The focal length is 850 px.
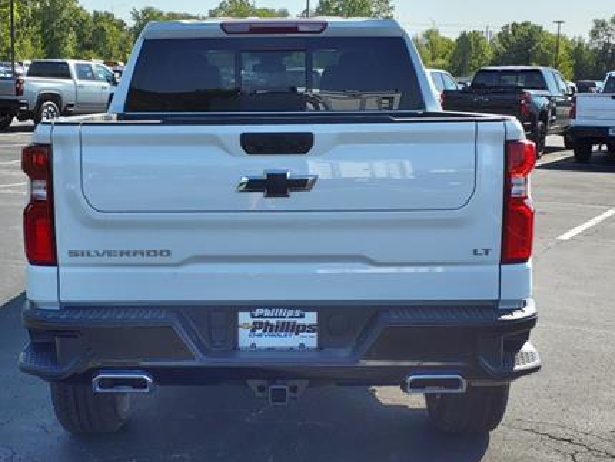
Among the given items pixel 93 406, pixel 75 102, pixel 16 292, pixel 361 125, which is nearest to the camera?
pixel 361 125

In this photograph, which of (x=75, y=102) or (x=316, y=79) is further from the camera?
(x=75, y=102)

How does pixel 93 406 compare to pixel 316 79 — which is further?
pixel 316 79

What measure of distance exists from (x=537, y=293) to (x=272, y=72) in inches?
129

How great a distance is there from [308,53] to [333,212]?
2.17m

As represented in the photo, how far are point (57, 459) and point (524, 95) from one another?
16204 millimetres

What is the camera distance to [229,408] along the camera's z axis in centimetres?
467

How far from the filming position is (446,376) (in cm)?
336

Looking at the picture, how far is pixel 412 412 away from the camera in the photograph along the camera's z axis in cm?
465

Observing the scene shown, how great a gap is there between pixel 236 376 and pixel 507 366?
3.51 feet

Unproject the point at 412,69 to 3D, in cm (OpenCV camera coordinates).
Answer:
(62, -96, 507)

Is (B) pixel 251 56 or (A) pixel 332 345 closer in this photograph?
(A) pixel 332 345

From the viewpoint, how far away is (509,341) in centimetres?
344

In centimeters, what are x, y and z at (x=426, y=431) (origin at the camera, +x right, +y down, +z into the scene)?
(61, 102, 439)

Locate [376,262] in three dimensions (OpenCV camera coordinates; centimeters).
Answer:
(27, 12, 332)

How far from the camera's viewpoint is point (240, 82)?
203 inches

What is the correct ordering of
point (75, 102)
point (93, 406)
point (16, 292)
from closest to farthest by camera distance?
1. point (93, 406)
2. point (16, 292)
3. point (75, 102)

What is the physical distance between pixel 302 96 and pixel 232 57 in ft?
1.67

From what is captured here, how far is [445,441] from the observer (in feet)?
14.0

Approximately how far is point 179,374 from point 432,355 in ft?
3.28

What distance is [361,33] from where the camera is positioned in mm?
5049

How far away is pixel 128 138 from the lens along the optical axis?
3.19m

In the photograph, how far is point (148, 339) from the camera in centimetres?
330
